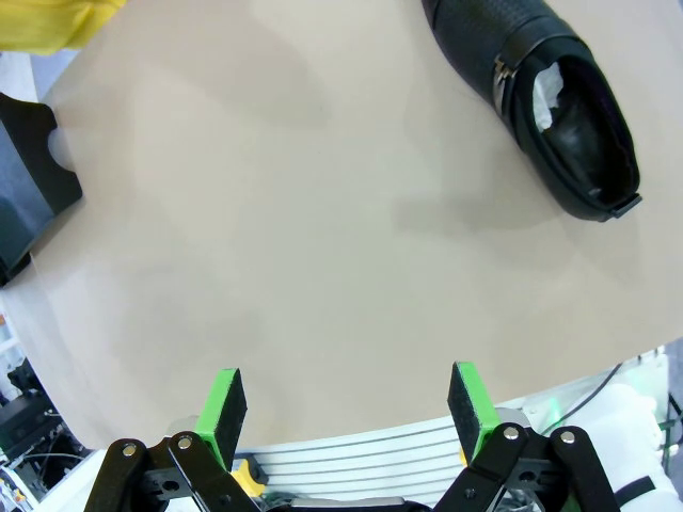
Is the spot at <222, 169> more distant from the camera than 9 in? Yes
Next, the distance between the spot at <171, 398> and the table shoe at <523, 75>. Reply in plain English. Measured point to point, the spot at <171, 398> and the table shoe at <523, 75> are 22.3 in apart.
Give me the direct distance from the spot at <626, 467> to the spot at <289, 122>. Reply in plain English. The distance of the spot at <626, 467> from the spot at <289, 122> is about 20.9 in.
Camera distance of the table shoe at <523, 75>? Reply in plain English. The depth of the table shoe at <523, 75> is 7.9 in.
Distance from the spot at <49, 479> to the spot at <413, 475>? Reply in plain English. The real-world distance between the spot at <413, 475> and the spot at <49, 479> is approximately 123.7 in.
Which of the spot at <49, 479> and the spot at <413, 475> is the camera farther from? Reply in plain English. Of the pair the spot at <49, 479> and the spot at <413, 475>, the one farther out is the spot at <49, 479>.
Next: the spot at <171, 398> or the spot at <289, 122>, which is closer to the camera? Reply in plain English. Of the spot at <171, 398> and the spot at <289, 122>, the one in front from the camera's view is the spot at <289, 122>.
